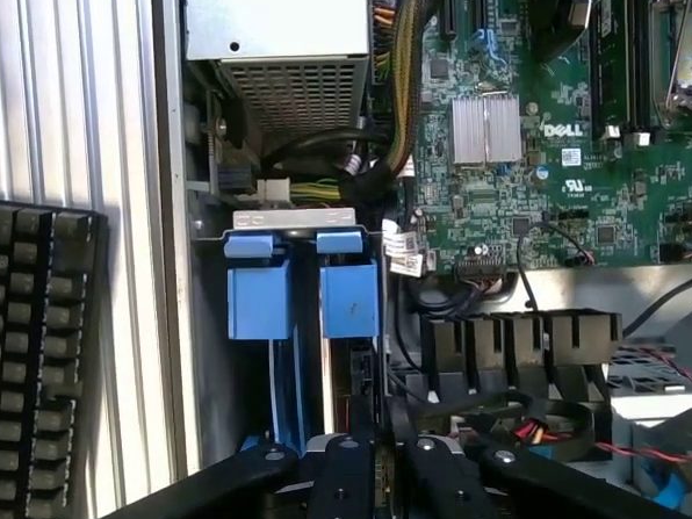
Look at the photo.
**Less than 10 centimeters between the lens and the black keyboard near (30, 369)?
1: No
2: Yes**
1

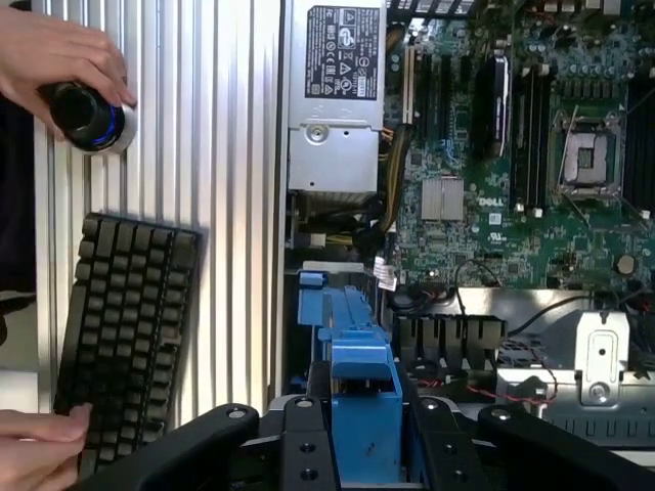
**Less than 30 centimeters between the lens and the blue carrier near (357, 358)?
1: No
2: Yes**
2

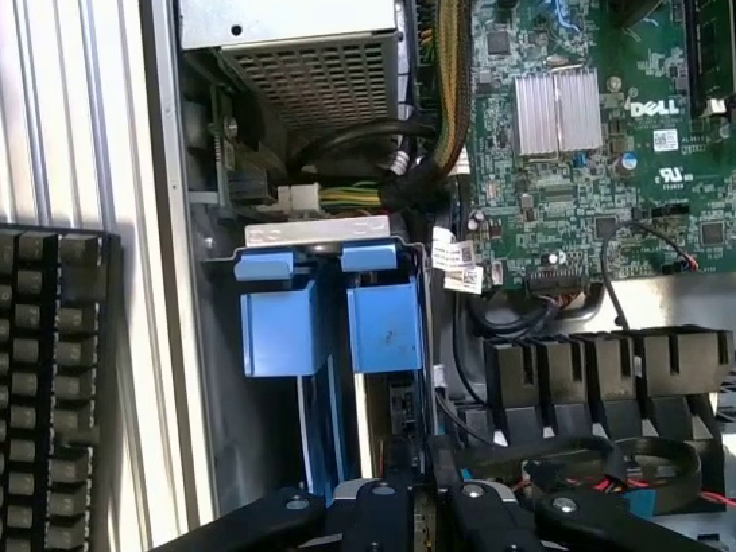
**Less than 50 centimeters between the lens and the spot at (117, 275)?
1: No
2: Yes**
2

